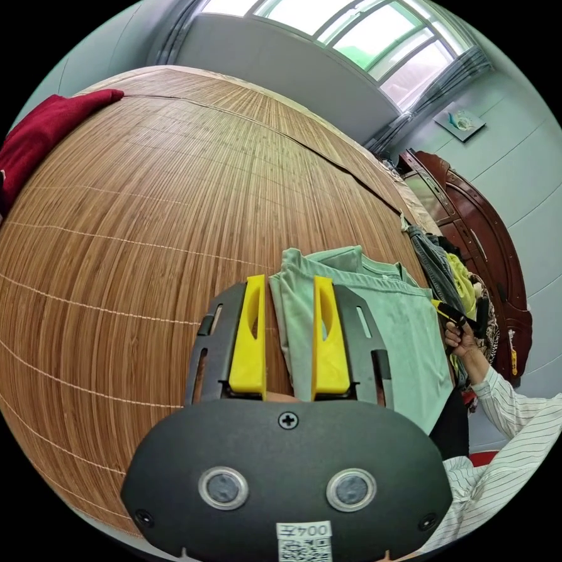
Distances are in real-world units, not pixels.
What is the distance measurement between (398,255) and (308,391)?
0.54 metres

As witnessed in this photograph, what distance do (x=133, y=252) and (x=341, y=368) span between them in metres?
0.21

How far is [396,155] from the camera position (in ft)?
5.65

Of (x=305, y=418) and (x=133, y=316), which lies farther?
(x=133, y=316)

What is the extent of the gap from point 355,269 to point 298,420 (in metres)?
0.30

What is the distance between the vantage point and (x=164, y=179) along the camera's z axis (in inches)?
7.95

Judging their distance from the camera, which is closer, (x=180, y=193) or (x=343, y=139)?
(x=180, y=193)

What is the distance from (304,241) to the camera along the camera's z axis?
282 mm

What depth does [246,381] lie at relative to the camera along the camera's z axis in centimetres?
6.3

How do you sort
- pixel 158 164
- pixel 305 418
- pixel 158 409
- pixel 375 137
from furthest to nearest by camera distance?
pixel 375 137, pixel 158 164, pixel 158 409, pixel 305 418

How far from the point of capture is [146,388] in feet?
0.36

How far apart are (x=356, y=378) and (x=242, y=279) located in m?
0.16

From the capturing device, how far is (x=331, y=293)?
104mm

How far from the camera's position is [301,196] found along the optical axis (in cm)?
33.7

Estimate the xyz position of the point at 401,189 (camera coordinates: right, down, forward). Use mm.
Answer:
(1126, -871, 1319)

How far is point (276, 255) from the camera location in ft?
0.79

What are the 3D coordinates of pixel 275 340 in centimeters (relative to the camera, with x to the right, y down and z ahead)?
(-0.7, 6.4, 18.7)

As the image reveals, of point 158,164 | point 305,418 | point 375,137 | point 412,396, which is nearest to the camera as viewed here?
point 305,418

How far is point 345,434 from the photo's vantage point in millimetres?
40

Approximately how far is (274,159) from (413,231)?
0.72 meters

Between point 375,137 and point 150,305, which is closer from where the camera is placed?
point 150,305

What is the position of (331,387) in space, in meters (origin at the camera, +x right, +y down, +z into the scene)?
(0.019, 0.041, 0.060)

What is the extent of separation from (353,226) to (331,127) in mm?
1276
